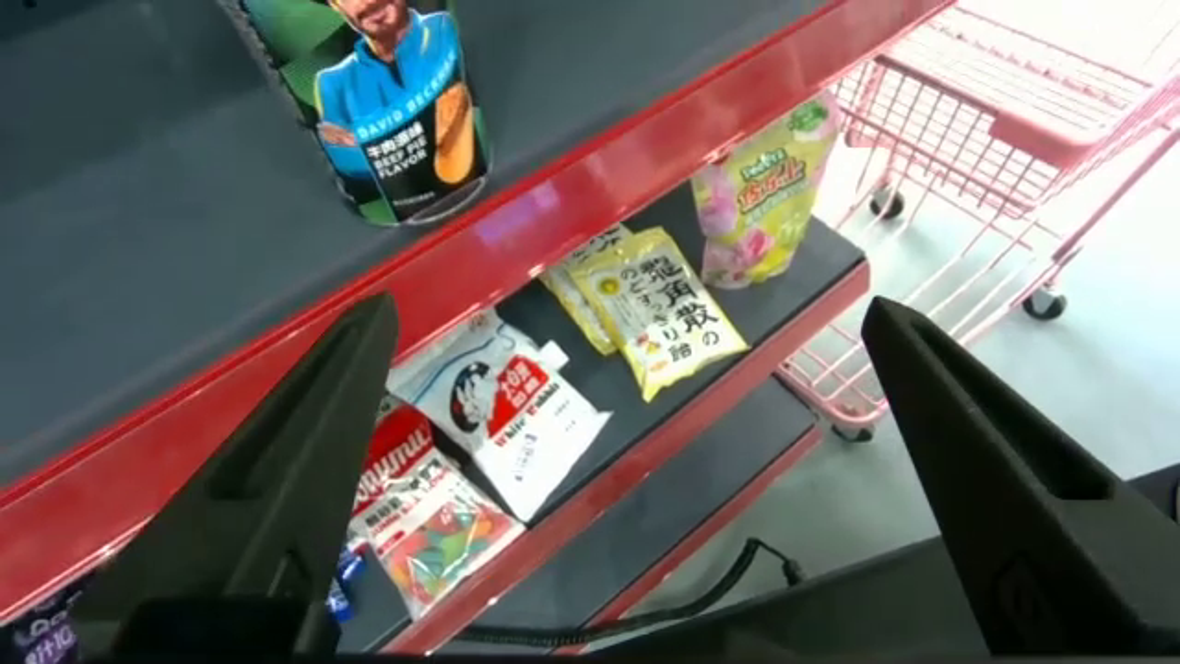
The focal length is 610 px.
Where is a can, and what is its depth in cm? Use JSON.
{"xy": [375, 74], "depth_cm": 18.6}
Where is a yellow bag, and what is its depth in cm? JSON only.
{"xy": [660, 316], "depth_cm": 68.2}
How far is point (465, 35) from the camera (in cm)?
31.2
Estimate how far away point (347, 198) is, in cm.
23.9
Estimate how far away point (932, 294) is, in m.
1.221
